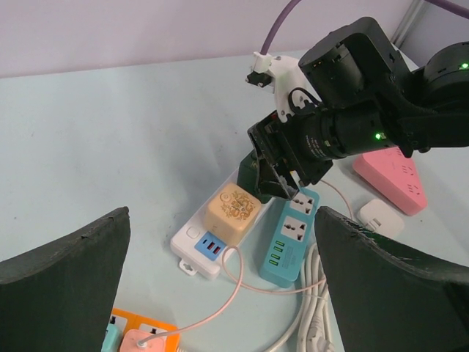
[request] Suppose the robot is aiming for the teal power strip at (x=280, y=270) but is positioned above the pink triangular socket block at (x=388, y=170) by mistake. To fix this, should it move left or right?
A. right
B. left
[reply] B
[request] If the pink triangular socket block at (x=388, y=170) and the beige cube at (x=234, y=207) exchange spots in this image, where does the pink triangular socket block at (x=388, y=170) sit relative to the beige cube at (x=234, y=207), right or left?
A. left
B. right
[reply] A
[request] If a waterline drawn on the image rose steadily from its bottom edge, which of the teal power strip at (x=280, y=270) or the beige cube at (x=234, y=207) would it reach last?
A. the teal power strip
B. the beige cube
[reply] B
